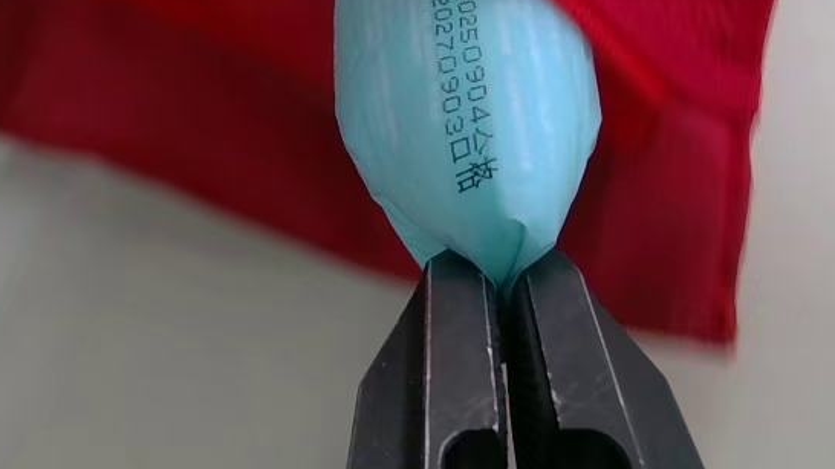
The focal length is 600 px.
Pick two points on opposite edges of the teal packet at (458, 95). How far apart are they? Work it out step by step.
True size ≈ 4.1 cm
Opposite edges: (337, 95), (597, 95)
Size in pixels = 597 - 337 = 260 px
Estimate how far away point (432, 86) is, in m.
0.083
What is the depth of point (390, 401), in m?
0.061
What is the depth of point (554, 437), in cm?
6.0
